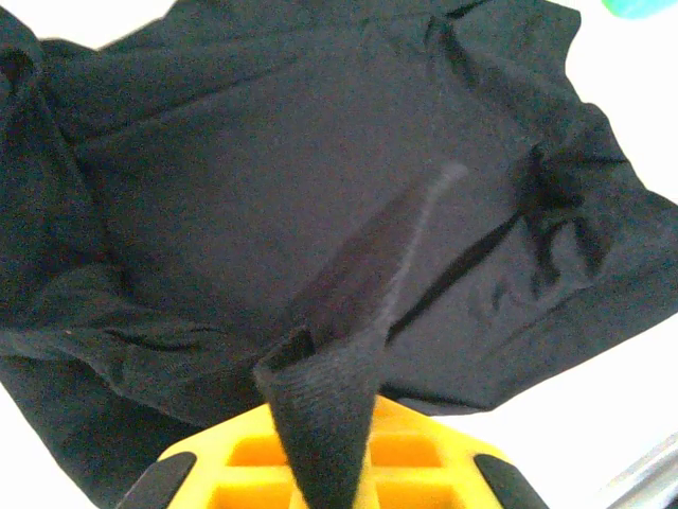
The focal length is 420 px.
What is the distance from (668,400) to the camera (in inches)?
13.84

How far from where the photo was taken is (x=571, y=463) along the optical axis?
327 mm

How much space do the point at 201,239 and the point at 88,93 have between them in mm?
125

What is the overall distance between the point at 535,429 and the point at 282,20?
378 millimetres

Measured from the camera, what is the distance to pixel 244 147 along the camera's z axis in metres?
0.305

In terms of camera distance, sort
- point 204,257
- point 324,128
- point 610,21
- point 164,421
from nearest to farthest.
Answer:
1. point 164,421
2. point 204,257
3. point 324,128
4. point 610,21

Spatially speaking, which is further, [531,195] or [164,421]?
[531,195]

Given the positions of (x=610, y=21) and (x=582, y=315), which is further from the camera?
(x=610, y=21)

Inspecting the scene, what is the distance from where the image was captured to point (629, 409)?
1.126 feet

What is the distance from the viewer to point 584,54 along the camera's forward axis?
1.255 feet

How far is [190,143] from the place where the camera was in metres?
0.292

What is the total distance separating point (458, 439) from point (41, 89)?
0.329 meters

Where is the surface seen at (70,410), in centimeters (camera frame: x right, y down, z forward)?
(-15.3, 8.9, 24.1)

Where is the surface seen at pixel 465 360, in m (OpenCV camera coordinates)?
(0.103, 0.079, 0.321)

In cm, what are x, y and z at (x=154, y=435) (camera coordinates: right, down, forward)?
(-10.5, 10.4, 24.3)

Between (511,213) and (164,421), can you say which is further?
(511,213)

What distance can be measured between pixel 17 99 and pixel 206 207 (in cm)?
13.3

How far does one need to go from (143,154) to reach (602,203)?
0.330m

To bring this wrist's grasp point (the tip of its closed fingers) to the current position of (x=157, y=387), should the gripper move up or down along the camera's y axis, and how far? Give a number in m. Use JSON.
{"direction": "down", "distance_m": 0.033}

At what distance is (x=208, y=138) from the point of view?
297 mm

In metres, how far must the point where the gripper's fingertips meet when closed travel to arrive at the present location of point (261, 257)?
0.214

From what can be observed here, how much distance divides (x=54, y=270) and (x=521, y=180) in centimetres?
35.3

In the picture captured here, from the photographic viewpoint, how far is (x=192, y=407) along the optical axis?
0.212m

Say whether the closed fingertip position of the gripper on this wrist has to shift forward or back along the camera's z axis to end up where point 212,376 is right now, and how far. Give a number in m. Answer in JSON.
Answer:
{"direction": "forward", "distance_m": 0.125}

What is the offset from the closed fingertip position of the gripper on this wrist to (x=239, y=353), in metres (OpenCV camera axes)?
(-0.056, 0.023, 0.158)

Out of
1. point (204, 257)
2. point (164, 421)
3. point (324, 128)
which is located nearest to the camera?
point (164, 421)

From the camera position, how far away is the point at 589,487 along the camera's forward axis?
0.325 m
